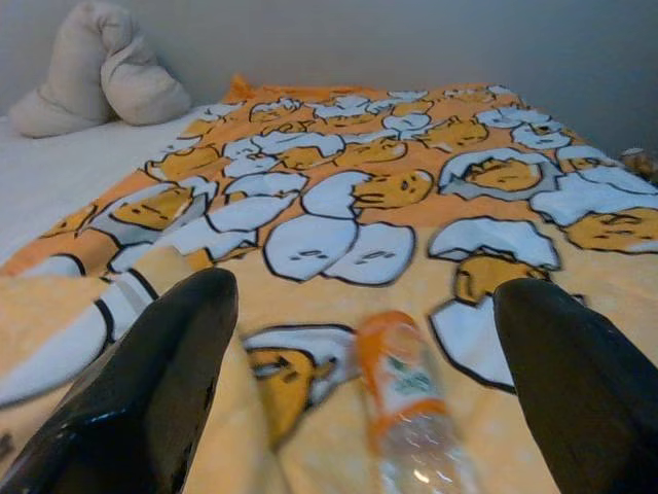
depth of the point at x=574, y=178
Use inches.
23.2
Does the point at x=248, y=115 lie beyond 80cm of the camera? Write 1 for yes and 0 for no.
1
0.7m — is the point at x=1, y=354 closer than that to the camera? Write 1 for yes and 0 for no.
1
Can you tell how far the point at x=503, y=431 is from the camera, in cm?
28.0
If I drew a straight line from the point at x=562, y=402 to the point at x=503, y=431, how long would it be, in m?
0.238
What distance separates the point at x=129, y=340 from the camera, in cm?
6.8
